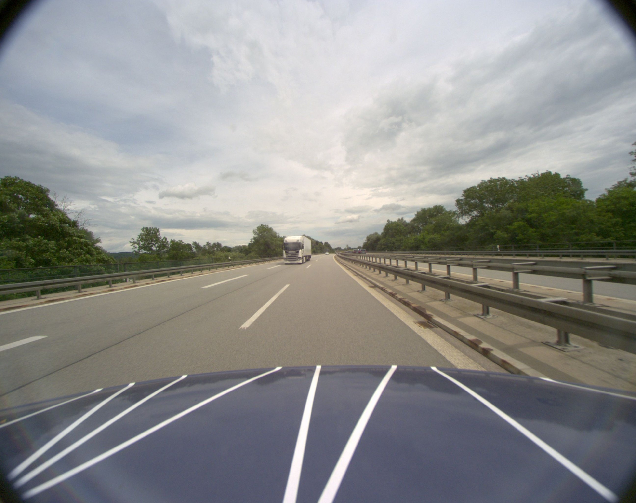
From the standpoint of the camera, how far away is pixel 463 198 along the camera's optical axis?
179ft

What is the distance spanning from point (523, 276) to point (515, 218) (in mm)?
41960

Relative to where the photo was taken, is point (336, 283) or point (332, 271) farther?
point (332, 271)

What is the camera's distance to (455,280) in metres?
7.44

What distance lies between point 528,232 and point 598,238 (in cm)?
629

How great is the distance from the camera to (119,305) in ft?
24.8

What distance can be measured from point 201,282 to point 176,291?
320cm

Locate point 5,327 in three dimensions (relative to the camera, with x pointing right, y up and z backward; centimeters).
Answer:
(-763, -178, -542)

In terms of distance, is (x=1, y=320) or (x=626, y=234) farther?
(x=626, y=234)

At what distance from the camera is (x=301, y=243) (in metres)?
29.9

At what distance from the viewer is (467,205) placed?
5194 cm

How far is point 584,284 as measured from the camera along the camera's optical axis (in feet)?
12.6

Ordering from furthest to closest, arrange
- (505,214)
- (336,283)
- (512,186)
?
(512,186)
(505,214)
(336,283)

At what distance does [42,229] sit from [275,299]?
25.8 m

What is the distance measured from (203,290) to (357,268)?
1197cm

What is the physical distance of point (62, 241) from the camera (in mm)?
20227

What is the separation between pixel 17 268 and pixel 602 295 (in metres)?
30.1

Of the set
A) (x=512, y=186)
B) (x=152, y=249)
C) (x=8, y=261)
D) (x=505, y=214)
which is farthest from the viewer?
(x=152, y=249)

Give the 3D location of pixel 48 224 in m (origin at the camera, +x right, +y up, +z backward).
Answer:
(-22.53, 2.48, -18.57)

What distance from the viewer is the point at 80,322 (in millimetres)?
5721

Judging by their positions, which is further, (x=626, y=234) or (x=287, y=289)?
(x=626, y=234)

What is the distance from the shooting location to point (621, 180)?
142 ft

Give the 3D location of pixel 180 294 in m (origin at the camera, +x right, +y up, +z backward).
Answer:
(-5.82, -1.70, -9.40)
